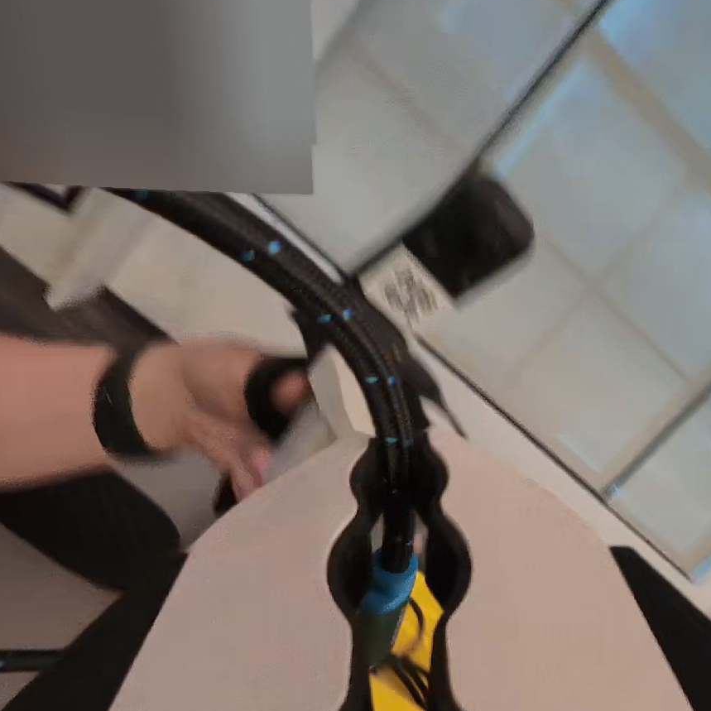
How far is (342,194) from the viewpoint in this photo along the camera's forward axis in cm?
302.9

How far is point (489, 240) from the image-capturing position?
31.1cm

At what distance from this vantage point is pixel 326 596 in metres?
0.084

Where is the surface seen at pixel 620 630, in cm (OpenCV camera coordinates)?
(3.3, 3.5, 7.5)

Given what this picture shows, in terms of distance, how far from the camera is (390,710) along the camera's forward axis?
1.447ft

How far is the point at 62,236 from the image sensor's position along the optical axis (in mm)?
2813

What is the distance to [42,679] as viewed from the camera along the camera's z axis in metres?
0.074

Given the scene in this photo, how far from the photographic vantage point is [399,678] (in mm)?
639

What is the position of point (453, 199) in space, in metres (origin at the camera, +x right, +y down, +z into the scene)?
(0.044, -0.062, 0.306)

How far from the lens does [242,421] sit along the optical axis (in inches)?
12.33

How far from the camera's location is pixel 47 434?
0.379m
